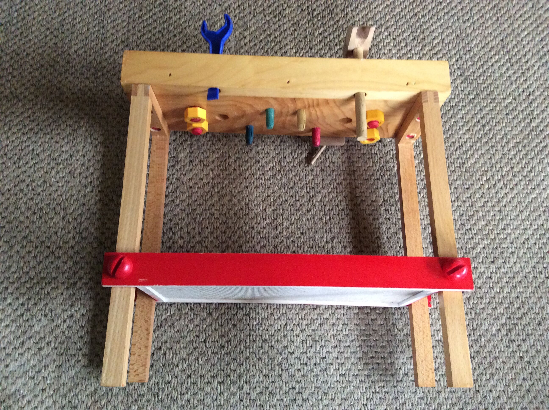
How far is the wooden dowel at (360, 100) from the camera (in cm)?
73.2
